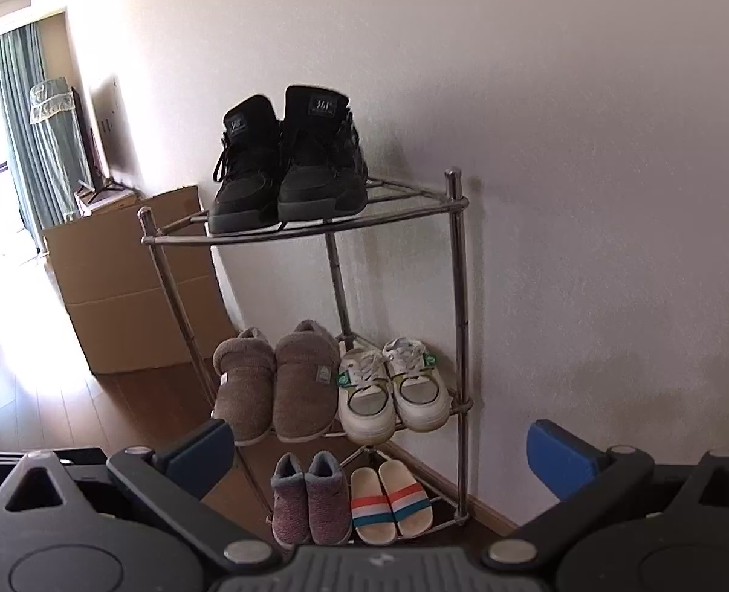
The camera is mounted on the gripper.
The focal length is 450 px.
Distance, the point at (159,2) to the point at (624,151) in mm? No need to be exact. 1470 mm
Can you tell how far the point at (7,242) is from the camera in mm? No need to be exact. 3290 mm
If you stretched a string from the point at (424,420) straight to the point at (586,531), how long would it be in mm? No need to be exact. 681 mm
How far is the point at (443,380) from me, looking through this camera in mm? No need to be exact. 832 mm
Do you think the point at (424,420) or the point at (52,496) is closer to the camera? the point at (52,496)
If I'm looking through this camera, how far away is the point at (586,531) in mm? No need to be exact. 59 mm
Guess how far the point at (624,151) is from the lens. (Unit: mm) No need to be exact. 395 mm
